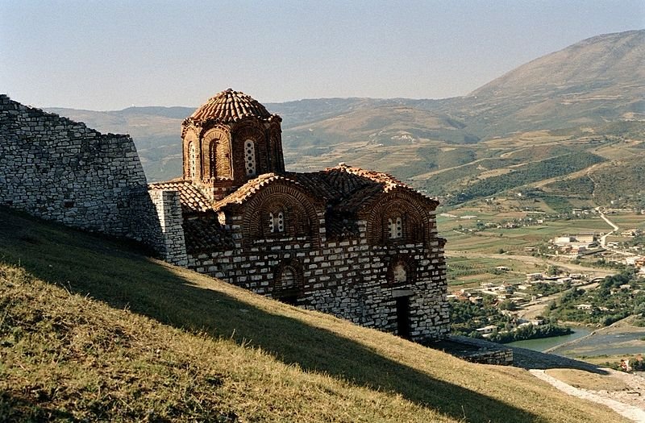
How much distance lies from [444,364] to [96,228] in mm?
10742

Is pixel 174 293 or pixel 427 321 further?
pixel 427 321

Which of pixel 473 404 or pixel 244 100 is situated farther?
pixel 244 100

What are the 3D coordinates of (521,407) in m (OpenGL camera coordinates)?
(3.69, -3.64, -13.84)

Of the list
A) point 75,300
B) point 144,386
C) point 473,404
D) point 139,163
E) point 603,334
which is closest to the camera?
point 144,386

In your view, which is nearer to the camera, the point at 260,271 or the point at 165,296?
the point at 165,296

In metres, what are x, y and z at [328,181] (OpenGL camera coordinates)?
(0.21, 1.05, -26.14)

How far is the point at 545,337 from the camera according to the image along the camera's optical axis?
50.2 metres

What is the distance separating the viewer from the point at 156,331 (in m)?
10.6

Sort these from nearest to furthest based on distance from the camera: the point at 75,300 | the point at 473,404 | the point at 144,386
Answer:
the point at 144,386 → the point at 75,300 → the point at 473,404

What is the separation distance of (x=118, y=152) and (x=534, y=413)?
13.7 meters

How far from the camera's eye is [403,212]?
24.7 meters

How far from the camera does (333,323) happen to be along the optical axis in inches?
699

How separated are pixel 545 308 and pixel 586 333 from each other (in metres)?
12.1

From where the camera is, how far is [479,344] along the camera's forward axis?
24234 millimetres

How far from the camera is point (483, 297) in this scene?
65.8 m

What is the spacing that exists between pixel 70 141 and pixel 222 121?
514 centimetres

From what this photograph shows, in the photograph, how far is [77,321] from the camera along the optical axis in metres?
9.86

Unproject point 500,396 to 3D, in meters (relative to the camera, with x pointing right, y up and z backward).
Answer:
(3.44, -3.57, -14.39)

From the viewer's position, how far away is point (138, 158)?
2189cm

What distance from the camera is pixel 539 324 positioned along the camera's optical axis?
53938 millimetres

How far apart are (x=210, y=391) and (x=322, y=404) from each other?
1.55m

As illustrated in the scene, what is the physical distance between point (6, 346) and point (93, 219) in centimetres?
1297
